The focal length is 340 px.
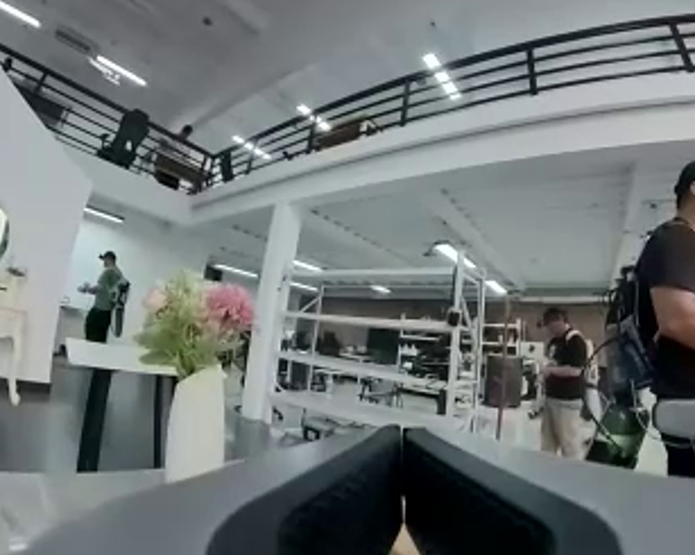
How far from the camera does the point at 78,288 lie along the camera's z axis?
4424mm

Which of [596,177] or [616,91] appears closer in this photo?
[616,91]

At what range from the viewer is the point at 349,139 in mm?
3533

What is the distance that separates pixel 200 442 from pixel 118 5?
23.874 ft

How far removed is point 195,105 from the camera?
6284 millimetres

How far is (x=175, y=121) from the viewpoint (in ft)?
22.36

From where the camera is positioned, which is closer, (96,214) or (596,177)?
(596,177)

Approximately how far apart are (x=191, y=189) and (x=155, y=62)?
10.257ft

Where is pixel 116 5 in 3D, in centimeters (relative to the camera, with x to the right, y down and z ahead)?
(-411.3, -450.2, 434.9)

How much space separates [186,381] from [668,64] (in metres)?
3.32

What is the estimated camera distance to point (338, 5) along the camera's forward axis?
4044mm

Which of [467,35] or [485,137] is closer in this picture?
[485,137]

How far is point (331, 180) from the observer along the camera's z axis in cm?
316.8

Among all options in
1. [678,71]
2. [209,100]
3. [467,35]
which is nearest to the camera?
[678,71]

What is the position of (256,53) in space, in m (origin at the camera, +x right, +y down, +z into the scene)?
(-1.633, -3.770, 5.127)

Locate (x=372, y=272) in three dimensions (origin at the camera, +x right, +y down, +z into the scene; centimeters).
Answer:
(20.2, -3.7, 279.1)

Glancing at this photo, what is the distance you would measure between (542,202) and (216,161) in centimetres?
487.4

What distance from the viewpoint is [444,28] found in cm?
413.1

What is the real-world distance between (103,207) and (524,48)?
5.76 m

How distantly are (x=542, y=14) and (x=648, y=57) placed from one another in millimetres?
1356

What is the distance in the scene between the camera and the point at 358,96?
135.47 inches

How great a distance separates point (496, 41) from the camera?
291.2cm

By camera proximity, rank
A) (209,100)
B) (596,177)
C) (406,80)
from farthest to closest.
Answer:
(209,100)
(406,80)
(596,177)
